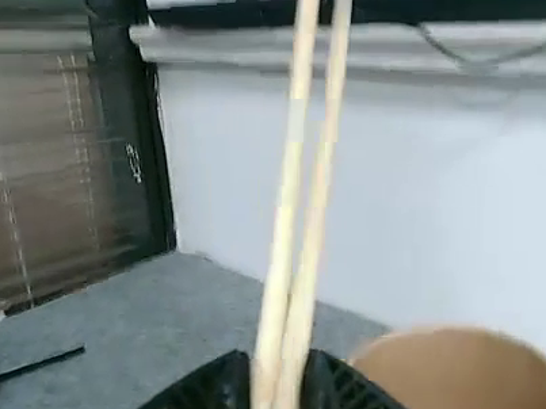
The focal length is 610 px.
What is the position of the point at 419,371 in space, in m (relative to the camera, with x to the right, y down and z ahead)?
(0.054, 0.061, 0.219)

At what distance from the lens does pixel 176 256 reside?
2.471 feet

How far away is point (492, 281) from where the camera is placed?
1.595ft

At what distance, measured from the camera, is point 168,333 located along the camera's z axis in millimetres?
572

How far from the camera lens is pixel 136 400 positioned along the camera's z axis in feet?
1.56

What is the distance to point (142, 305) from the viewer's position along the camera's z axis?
2.076 ft

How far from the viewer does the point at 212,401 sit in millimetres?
109

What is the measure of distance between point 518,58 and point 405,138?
122 millimetres

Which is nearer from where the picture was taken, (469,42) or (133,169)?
(469,42)

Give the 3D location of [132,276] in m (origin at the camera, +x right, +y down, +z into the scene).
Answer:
(-0.162, 0.084, 0.705)

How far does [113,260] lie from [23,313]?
153mm

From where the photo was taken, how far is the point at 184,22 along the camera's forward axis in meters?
0.63

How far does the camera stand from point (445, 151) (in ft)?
1.60

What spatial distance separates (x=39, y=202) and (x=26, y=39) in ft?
0.56

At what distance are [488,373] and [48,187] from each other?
595 mm

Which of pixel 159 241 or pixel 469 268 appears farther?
pixel 159 241

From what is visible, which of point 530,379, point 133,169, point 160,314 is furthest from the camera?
point 133,169

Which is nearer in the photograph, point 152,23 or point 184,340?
point 184,340

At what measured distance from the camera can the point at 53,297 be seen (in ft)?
2.33

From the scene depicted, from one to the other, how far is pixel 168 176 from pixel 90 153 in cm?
9.7

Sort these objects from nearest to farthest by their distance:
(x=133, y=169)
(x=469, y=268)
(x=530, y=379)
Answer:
(x=530, y=379), (x=469, y=268), (x=133, y=169)

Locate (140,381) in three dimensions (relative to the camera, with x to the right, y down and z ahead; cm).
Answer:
(-11.0, 14.6, 50.1)

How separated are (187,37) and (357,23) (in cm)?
21.7
